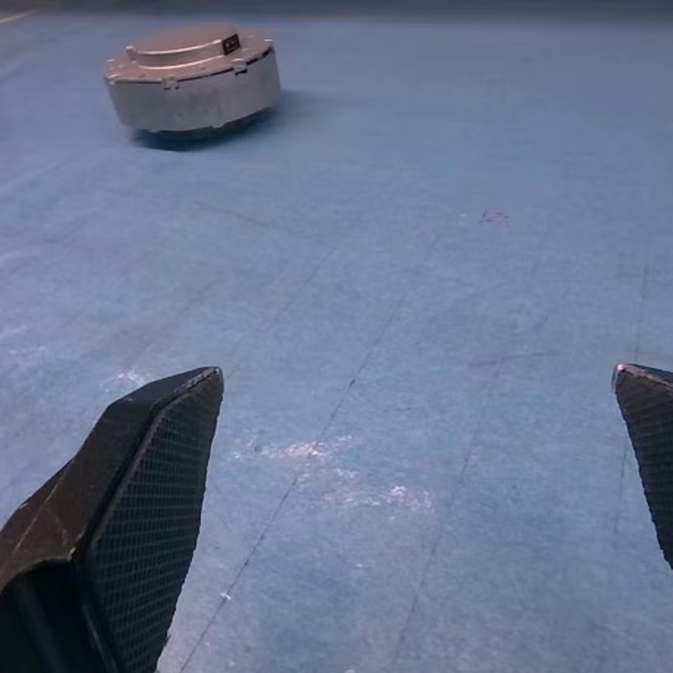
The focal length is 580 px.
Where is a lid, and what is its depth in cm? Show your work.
Location: (189, 50)
Endpoints: (106, 65), (269, 39)
Size in the image = √((269 - 106)² + (65 - 39)²) = 165 px
Physical size ≈ 9.6 cm
Depth = focal length · physical size / size in the image = 580 · 9.6 / 165 = 33.7 cm
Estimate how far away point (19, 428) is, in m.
0.172
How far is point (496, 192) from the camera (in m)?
0.261
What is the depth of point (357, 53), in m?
0.449
